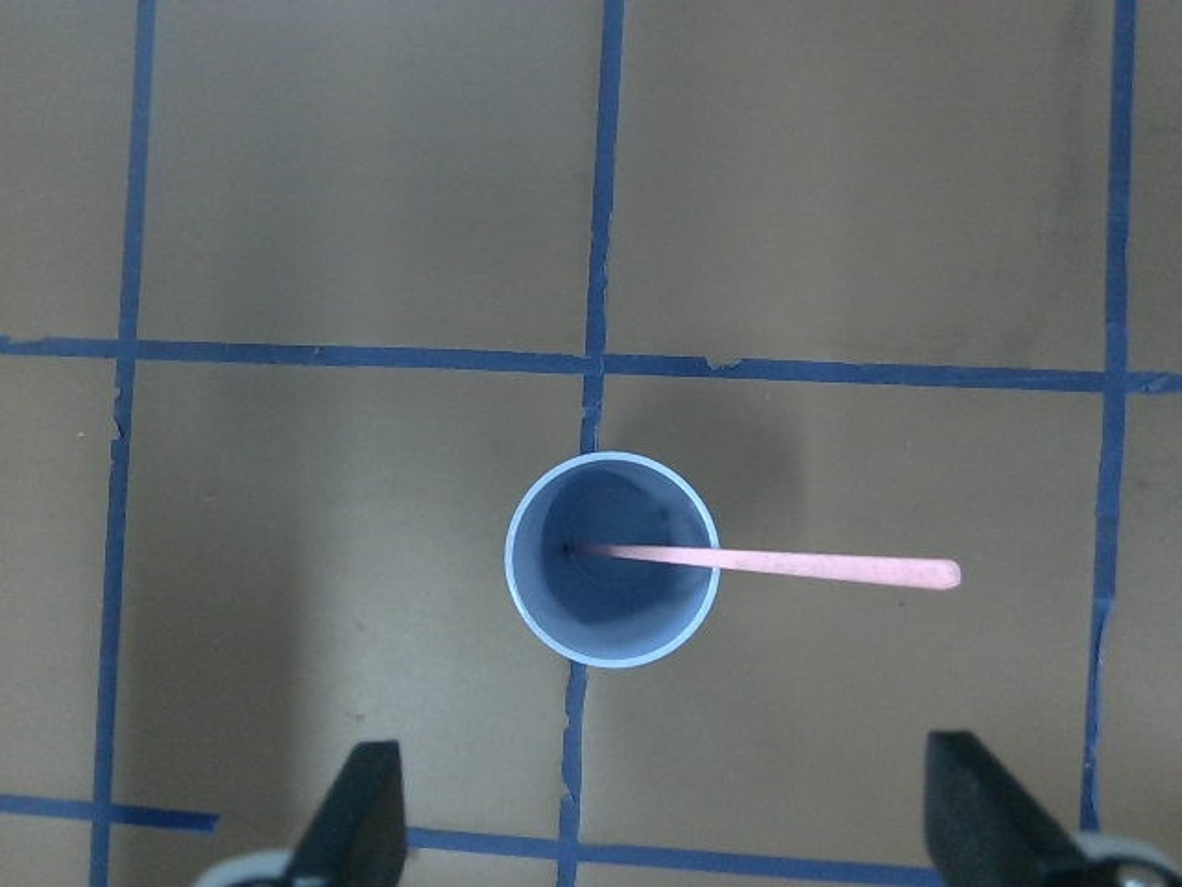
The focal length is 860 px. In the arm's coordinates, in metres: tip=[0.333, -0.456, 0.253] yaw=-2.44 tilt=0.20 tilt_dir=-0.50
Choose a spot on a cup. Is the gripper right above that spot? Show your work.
Cup: pixel (601, 610)
Spot straight below the gripper: (660, 628)
Gap right in the picture ≈ -0.027 m
Gap up in the picture ≈ -0.001 m
Picture right, in the arm's axes = (cos(yaw), sin(yaw)) = (cos(-2.44), sin(-2.44)) = (-0.764, -0.645)
Picture up, in the arm's axes = (-sin(yaw), cos(yaw)) = (0.645, -0.764)
Move = gap right · picture right + gap up · picture up = -0.027 · (-0.764, -0.645) + (-0.001) · (0.645, -0.764) = (0.020, 0.018) m
Target = tip + move = (0.333, -0.456) + (0.020, 0.018) = (0.353, -0.438) m
Length of the move = √(0.020² + 0.018²) = 0.027 m
Lined up (within 0.02 m)? 0.027 ≥ 0.02, so no
